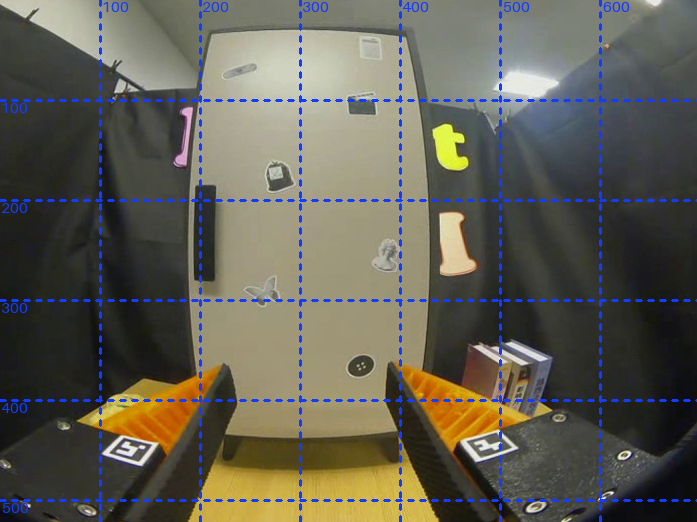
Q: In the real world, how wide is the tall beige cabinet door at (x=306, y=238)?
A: 34.9 centimetres
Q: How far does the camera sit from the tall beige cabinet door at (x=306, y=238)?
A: 45.8 centimetres
